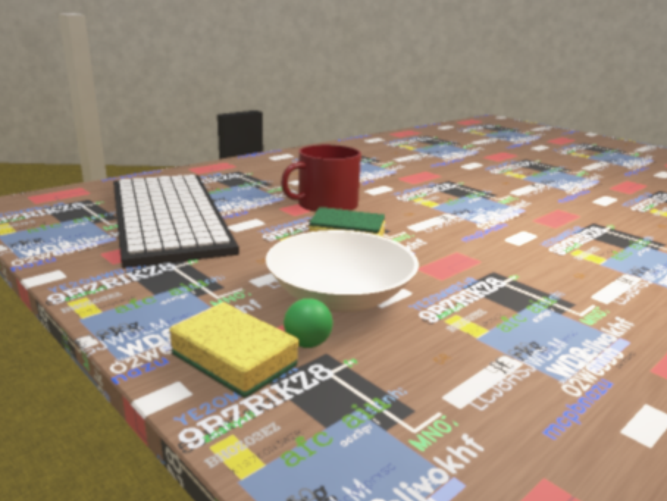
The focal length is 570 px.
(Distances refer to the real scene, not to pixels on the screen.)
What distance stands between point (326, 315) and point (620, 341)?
0.909 ft

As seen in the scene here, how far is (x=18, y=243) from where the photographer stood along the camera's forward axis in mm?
686

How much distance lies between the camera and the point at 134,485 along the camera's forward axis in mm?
1424

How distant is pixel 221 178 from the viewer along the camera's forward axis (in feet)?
3.14

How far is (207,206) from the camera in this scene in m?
0.78

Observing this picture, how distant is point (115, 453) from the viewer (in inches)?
59.93

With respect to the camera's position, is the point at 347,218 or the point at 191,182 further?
the point at 191,182

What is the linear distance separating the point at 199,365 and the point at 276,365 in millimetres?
65

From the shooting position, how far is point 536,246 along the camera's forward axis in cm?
73.1

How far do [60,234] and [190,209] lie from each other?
16.0 cm

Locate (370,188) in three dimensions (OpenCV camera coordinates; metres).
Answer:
(0.061, -0.101, 0.934)

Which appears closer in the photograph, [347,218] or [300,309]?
[300,309]

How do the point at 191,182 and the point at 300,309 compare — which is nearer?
the point at 300,309

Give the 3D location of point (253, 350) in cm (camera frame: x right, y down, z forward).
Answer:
(-6.2, 7.8, 44.5)

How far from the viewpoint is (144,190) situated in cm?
83.2

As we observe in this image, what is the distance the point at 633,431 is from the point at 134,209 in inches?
24.48

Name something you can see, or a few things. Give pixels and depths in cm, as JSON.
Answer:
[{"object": "bowl", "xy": [341, 268], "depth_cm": 63.1}, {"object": "sponge", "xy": [234, 348], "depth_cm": 44.6}, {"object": "ball", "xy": [309, 322], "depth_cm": 47.5}, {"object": "keyboard", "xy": [169, 222], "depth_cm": 71.8}]

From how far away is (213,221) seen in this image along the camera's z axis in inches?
28.64
